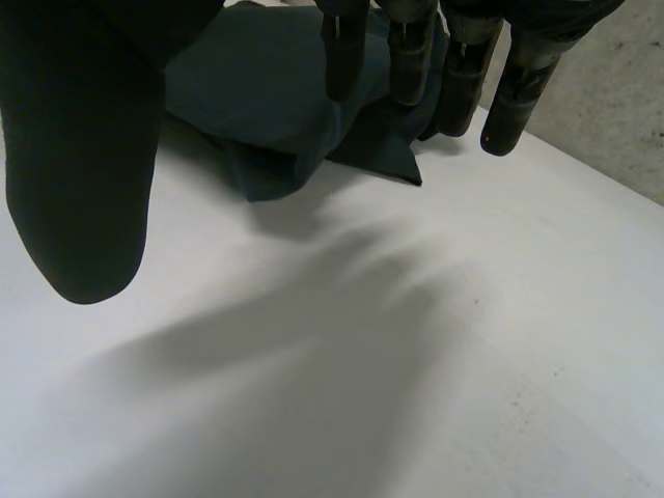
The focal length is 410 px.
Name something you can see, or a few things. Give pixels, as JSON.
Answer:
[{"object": "shorts", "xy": [269, 105]}]

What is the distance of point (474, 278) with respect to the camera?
1.281 ft

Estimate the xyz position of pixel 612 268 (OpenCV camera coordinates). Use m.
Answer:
(0.314, 0.025, 0.447)

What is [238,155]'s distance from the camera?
0.37 meters

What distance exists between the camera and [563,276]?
421 mm

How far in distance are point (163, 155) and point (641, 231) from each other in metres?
0.57

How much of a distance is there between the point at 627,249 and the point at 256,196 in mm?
432

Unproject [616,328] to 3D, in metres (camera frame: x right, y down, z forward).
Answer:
(0.275, 0.079, 0.386)

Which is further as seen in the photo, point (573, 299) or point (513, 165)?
point (513, 165)

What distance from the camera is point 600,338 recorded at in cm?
37.3

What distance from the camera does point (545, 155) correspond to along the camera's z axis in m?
0.60

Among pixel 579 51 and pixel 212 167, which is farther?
pixel 579 51

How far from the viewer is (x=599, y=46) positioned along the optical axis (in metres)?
0.57

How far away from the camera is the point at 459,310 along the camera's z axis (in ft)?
1.18

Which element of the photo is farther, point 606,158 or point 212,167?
point 606,158

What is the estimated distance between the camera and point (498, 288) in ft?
1.28

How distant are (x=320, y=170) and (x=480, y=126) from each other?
30.6 cm

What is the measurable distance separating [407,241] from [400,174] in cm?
9.6
